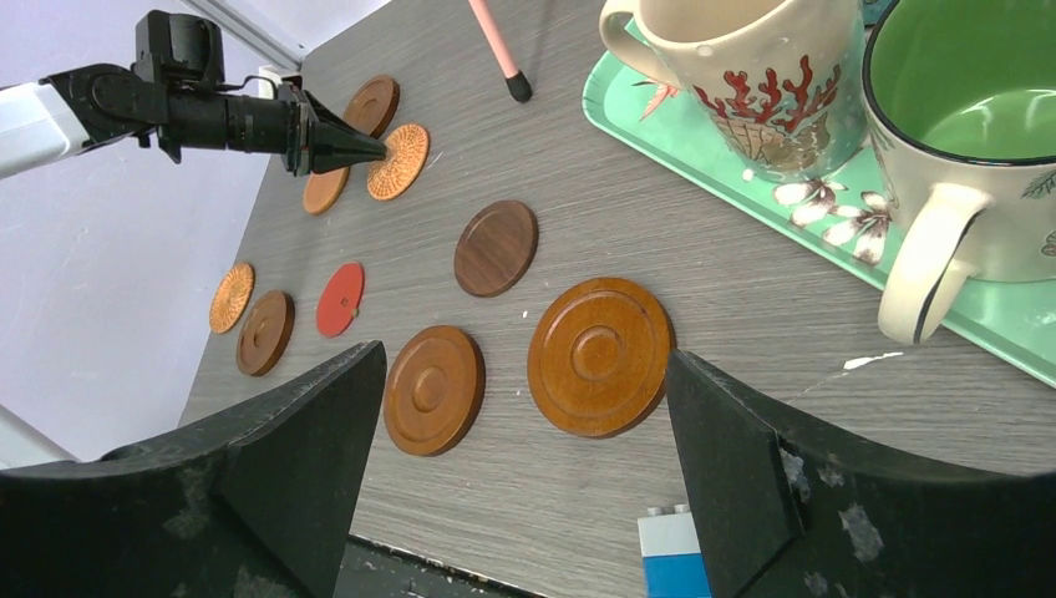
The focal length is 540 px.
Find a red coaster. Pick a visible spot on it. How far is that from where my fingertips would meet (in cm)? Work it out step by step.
Where the fingertips would meet: pixel (519, 362), depth ≈ 14.9 cm
Red coaster: pixel (343, 293), depth ≈ 59.0 cm
Forward = object depth - fingertip depth = 59.0 - 14.9 = 44.1 cm
Right of the fingertips ≈ -20.3 cm
Down from the fingertips ≈ -2.5 cm
Total distance = √(forward² + right² + down²) = √(44.1² + (-20.3)² + (-2.5)²) = 48.6 cm
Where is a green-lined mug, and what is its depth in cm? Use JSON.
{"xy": [958, 75], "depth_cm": 25.1}
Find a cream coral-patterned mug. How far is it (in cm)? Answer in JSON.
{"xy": [763, 55], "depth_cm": 22.6}
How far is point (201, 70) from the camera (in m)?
0.516
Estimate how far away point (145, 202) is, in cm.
78.7
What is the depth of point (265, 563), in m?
0.086
